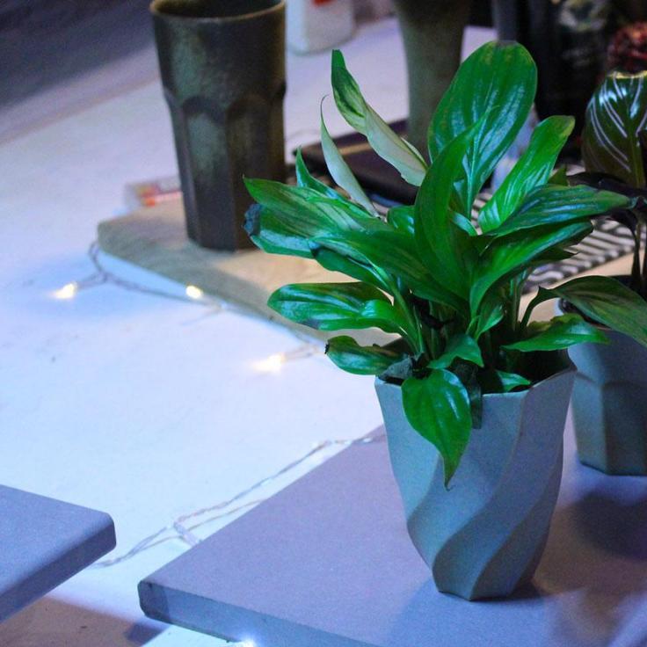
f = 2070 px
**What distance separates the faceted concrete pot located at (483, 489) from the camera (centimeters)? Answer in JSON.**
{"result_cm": 84.8}

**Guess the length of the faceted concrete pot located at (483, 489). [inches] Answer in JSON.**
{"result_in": 4.2}

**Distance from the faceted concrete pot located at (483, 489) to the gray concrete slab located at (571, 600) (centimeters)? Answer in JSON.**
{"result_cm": 7.6}

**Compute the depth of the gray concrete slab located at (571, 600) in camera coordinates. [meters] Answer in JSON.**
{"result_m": 0.891}

